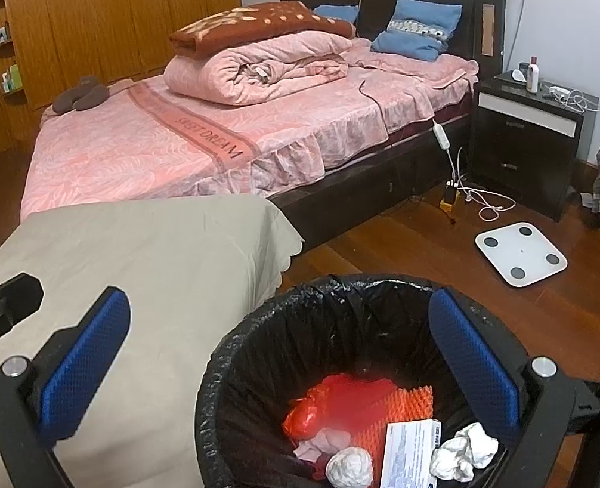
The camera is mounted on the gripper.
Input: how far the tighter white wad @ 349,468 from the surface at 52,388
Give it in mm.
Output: around 366 millimetres
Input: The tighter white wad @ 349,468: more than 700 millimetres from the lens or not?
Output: no
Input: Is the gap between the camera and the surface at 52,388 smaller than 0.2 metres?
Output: yes
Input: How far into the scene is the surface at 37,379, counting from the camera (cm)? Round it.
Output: around 7 centimetres
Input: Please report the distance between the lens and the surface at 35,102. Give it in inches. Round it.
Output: around 97 inches
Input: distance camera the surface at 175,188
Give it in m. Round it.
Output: around 0.93 metres
